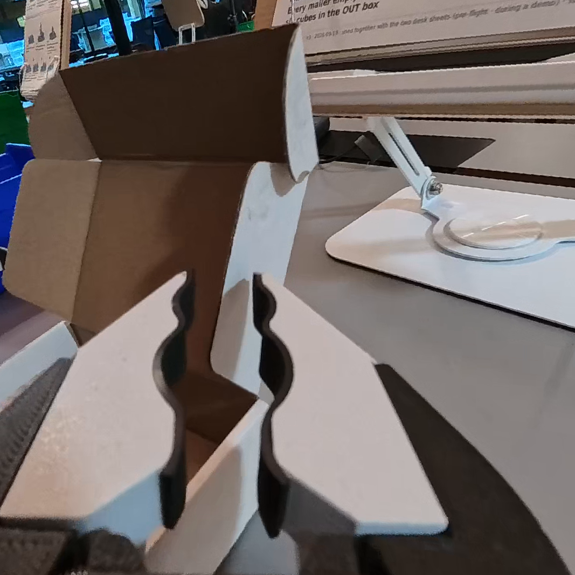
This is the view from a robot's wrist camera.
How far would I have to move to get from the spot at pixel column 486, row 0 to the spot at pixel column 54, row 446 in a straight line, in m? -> 0.271 m.
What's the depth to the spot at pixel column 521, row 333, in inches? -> 11.2 in.
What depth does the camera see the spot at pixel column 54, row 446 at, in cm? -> 6.7 cm.
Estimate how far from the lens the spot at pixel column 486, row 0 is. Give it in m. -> 0.236 m.
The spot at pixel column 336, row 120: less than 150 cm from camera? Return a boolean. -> True
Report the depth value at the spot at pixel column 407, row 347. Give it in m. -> 0.283 m.
